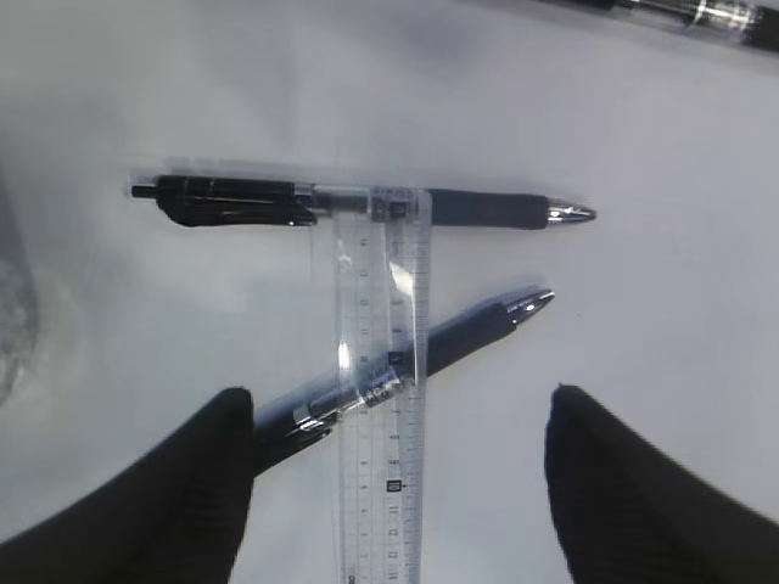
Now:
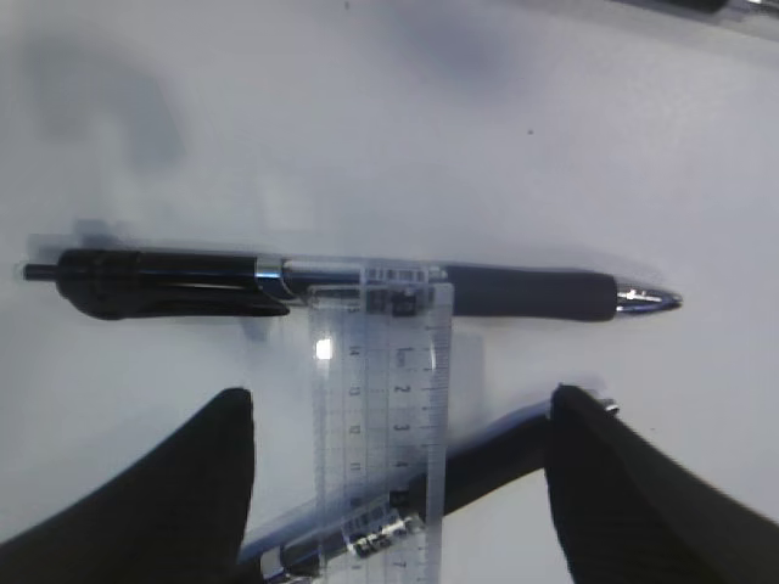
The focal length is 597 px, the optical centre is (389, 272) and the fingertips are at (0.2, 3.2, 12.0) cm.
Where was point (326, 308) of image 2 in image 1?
[343, 218]
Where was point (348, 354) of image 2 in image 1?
[359, 251]
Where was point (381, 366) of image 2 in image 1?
[382, 262]
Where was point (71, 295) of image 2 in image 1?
[165, 208]
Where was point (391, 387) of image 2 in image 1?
[389, 277]
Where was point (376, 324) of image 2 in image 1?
[378, 229]
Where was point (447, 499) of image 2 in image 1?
[429, 364]
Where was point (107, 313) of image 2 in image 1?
[189, 221]
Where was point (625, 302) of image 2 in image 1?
[556, 215]
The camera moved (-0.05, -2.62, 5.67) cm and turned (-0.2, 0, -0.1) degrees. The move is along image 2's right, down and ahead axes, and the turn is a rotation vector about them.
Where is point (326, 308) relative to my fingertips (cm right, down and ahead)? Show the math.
Match in image 1: (343, 218)
Lens distortion: small
Corrected for the turn = (343, 218) rotated by (0.2, 0, 0.1) degrees = (343, 216)
Shift in y = 216 - 308 = -92 px
Pixels from centre = 216 - 272 = -56 px
Depth = (focal length · move down - pixels from centre · move ahead) / shift = (597 · (-2.62) - (-56) · 5.67) / (-92) = (-1564.14 - (-317.52)) / (-92) = -1246.62 / (-92) = 13.6 cm
Right of the camera = (x - centre x) · depth / focal length = (326 - 389) · 13.6 / 597 = -1.4 cm
Down from the camera = (y - centre y) · depth / focal length = (308 - 272) · 13.6 / 597 = 0.8 cm
Offset = (right, down, depth) - fingertips = (-1.4, 0.8, 13.6) - (0.2, 3.2, 12.0) = (-1.6, -2.4, 1.6) cm
Would the fingertips close on that exact spot? no
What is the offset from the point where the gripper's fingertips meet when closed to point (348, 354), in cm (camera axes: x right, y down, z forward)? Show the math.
Match in image 1: (359, 251)
Lens distortion: small
Corrected for the turn = (359, 251) rotated by (0.2, 0, 0.1) degrees = (359, 249)
Shift in y = 249 - 354 = -105 px
Pixels from centre = 249 - 272 = -23 px
Depth = (focal length · move down - pixels from centre · move ahead) / shift = (597 · (-2.62) - (-23) · 5.67) / (-105) = (-1564.14 - (-130.41)) / (-105) = -1433.73 / (-105) = 13.7 cm
Right of the camera = (x - centre x) · depth / focal length = (348 - 389) · 13.7 / 597 = -0.9 cm
Down from the camera = (y - centre y) · depth / focal length = (354 - 272) · 13.7 / 597 = 1.9 cm
Offset = (right, down, depth) - fingertips = (-0.9, 1.9, 13.7) - (0.2, 3.2, 12.0) = (-1.1, -1.3, 1.7) cm
Would the fingertips close on that exact spot? no
